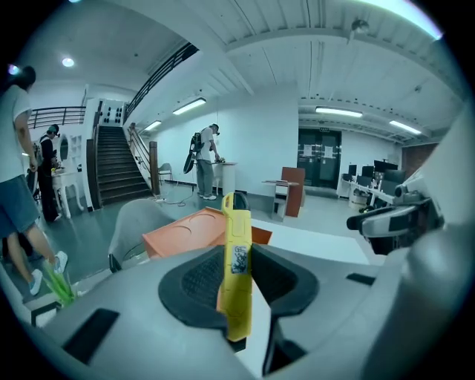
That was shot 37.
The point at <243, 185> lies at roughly 2.8m from the camera.
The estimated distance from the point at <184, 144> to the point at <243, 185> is 2.4m.
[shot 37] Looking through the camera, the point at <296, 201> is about 2.2m away.
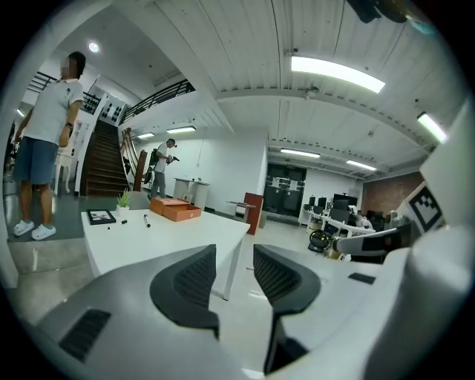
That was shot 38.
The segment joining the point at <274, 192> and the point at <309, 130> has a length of 3.0m.
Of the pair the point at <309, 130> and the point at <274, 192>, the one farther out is the point at <274, 192>.
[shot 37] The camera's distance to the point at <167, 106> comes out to 2.7m.
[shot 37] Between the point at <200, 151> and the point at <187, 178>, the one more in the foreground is the point at <200, 151>.
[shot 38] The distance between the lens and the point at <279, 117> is 2.4m.
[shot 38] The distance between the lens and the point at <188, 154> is 3.6m.
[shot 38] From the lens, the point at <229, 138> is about 3.2m away.
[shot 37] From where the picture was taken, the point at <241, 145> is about 2.6m away.
